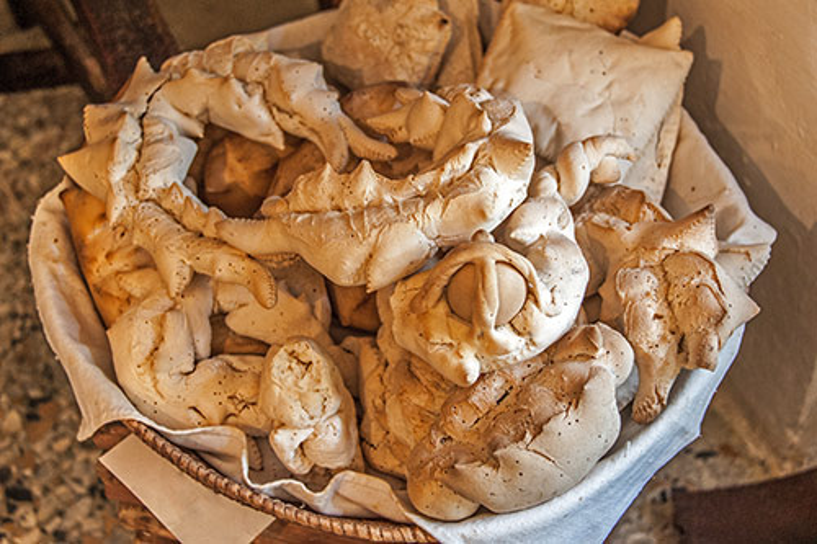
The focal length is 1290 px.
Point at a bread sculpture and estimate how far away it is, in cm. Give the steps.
Position in the image: (169, 133)
Opposite edges: (107, 208), (319, 77)
Span in the image = √((319 - 107)² + (208 - 77)²) = 249 px
Real span ≈ 15.2 cm
Depth = focal length × real span / span in the image = 1290 × 15.2 / 249 = 78.7 cm
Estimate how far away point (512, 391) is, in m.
0.682
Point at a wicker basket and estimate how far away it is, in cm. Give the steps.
Position in the image: (270, 502)
Opposite edges: (123, 423), (433, 541)
Span in the image = √((433 - 123)² + (541 - 423)²) = 332 px
Real span ≈ 18.1 cm
Depth = focal length × real span / span in the image = 1290 × 18.1 / 332 = 70.3 cm
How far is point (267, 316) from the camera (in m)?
0.762
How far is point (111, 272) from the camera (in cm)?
79.5
